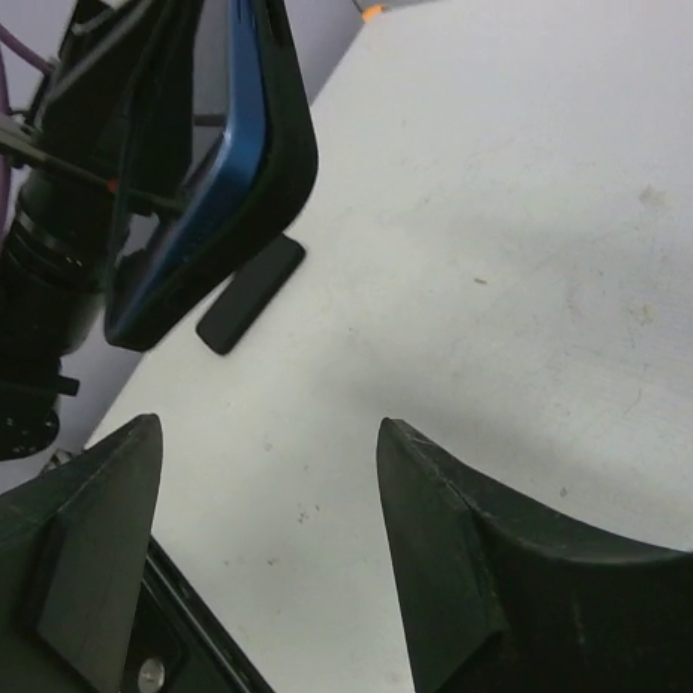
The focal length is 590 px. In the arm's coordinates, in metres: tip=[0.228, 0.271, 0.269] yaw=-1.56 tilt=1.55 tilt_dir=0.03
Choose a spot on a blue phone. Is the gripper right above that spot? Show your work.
Blue phone: pixel (214, 181)
Going straight down, the gripper lands at: (594, 635)
Gap right in the picture ~ 0.033 m (as if seen from straight overhead; perspective puts the point's pixel left of the landing spot)
Gap up in the picture ~ 0.015 m
Picture right, in the arm's axes = (cos(yaw), sin(yaw)) = (cos(-1.56), sin(-1.56)) = (0.011, -1.000)
Picture up, in the arm's axes = (-sin(yaw), cos(yaw)) = (1.000, 0.011)
Move = gap right * picture right + gap up * picture up = 0.033 * (0.011, -1.000) + 0.015 * (1.000, 0.011) = (0.015, -0.033) m
New position = tip + move = (0.228, 0.271) + (0.015, -0.033) = (0.243, 0.238) m
Length of the move = sqrt(0.015**2 + (-0.033)**2) = 0.036 m
Lined up (within 0.02 m)? 0.036 >= 0.02, so no
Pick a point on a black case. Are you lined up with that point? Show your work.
Black case: pixel (292, 129)
Going straight down, the gripper lands at: (594, 635)
Gap right in the picture ~ 0.046 m (as if seen from straight overhead; perspective puts the point's pixel left of the landing spot)
Gap up in the picture ~ 0.026 m
Picture right, in the arm's axes = (cos(yaw), sin(yaw)) = (cos(-1.56), sin(-1.56)) = (0.011, -1.000)
Picture up, in the arm's axes = (-sin(yaw), cos(yaw)) = (1.000, 0.011)
Move = gap right * picture right + gap up * picture up = 0.046 * (0.011, -1.000) + 0.026 * (1.000, 0.011) = (0.027, -0.046) m
New position = tip + move = (0.228, 0.271) + (0.027, -0.046) = (0.255, 0.225) m
Length of the move = sqrt(0.027**2 + (-0.046)**2) = 0.053 m
Lined up (within 0.02 m)? 0.053 >= 0.02, so no
